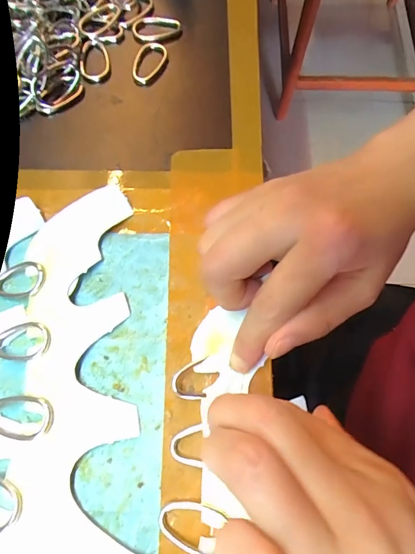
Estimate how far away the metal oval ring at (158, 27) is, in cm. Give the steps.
Endpoints: (131, 30), (182, 28)
Physical span ≈ 3.4 cm
Span in pixels = √((182 - 131)² + (30 - 28)²) = 51 px
Focal length ≈ 370 px
Distance from the camera = focal length · physical span / span in pixels = 370 · 3.4 / 51 = 24.7 cm
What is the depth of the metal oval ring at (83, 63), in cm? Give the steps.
Endpoints: (94, 39), (94, 83)
Physical span ≈ 2.9 cm
Span in pixels = 83 - 39 = 44 px
Distance from the camera = focal length · physical span / span in pixels = 370 · 2.9 / 44 = 24.4 cm
